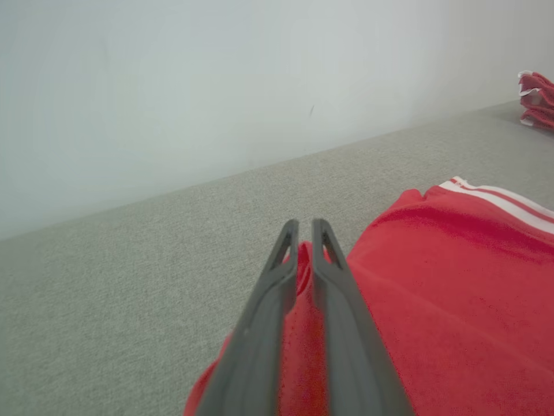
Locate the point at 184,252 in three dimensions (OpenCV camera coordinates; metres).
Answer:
(-0.076, 0.038, 0.240)

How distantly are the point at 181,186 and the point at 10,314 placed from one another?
0.300 meters

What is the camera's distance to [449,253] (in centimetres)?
18.4

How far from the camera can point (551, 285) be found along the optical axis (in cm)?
15.6

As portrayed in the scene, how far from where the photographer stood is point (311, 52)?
0.439 meters

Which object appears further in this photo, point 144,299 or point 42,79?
point 42,79

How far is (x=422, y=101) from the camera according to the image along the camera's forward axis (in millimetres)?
549

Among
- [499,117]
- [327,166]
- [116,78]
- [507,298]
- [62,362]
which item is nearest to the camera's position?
[507,298]

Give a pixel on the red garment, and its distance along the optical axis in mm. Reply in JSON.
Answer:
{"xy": [508, 289], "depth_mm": 158}

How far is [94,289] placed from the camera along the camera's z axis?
0.718 feet

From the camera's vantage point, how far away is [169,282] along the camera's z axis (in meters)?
0.215

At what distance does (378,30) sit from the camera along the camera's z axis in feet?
1.478

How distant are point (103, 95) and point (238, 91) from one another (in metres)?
0.180

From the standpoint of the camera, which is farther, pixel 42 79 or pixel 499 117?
pixel 499 117

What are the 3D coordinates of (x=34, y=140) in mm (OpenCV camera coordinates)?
(-319, -89, 387)

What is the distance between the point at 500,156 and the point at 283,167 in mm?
268

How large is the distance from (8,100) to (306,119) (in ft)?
1.329

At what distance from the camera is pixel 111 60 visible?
37.0 centimetres
